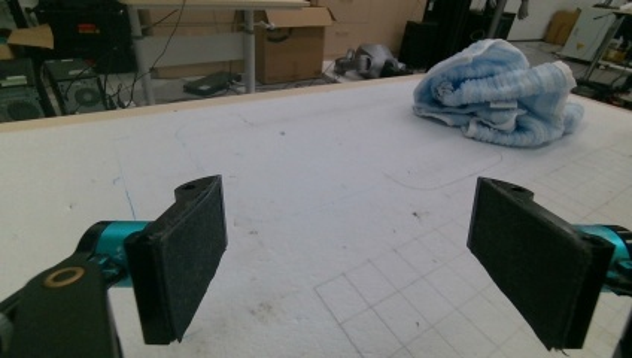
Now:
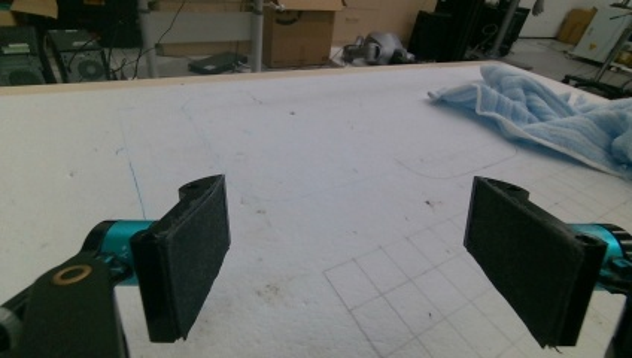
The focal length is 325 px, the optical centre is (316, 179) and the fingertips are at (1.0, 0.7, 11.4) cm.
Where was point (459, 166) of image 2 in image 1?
[445, 176]
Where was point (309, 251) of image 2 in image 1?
[300, 268]
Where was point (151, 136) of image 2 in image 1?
[146, 164]
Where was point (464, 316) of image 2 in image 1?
[451, 324]
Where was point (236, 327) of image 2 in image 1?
[231, 346]
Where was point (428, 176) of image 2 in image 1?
[415, 188]
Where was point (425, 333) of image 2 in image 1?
[413, 342]
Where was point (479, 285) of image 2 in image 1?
[465, 293]
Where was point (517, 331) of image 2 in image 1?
[503, 336]
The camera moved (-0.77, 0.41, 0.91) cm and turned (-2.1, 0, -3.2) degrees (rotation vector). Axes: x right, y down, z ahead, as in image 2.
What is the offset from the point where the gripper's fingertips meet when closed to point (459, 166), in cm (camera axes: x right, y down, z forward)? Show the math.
Same point in image 1: (445, 176)
Lens distortion: small
Without the rotation = (445, 176) rotated by (2.1, 0, 3.2) degrees = (445, 171)
Parallax in x = 445 - 459 = -14 px
Pixels from centre = 445 - 316 = 129 px
Depth = (focal length · move right - pixels from centre · move ahead) / parallax = (325 · (-0.77) - 129 · 0.91) / (-14) = (-250.25 - 117.39) / (-14) = -367.64 / (-14) = 26.3 cm
Right of the camera = (x - centre x) · depth / focal length = (459 - 316) · 26.3 / 325 = 11.6 cm
Down from the camera = (y - centre y) · depth / focal length = (166 - 179) · 26.3 / 325 = -1.1 cm
Offset = (right, down, depth) - fingertips = (11.6, -1.1, 26.3) - (1.0, 0.7, 11.4) = (10.6, -1.8, 14.9) cm
Between the fingers? no
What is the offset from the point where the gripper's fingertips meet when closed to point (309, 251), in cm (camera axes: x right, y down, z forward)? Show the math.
Same point in image 1: (300, 268)
Lens distortion: small
Without the rotation = (300, 268) rotated by (2.1, 0, 3.2) degrees = (296, 254)
Parallax in x = 296 - 309 = -13 px
Pixels from centre = 296 - 316 = -20 px
Depth = (focal length · move right - pixels from centre · move ahead) / parallax = (325 · (-0.77) - (-20) · 0.91) / (-13) = (-250.25 - (-18.2)) / (-13) = -232.05 / (-13) = 17.9 cm
Right of the camera = (x - centre x) · depth / focal length = (309 - 316) · 17.9 / 325 = -0.4 cm
Down from the camera = (y - centre y) · depth / focal length = (251 - 179) · 17.9 / 325 = 4.0 cm
Offset = (right, down, depth) - fingertips = (-0.4, 4.0, 17.9) - (1.0, 0.7, 11.4) = (-1.4, 3.3, 6.5) cm
Between the fingers? no
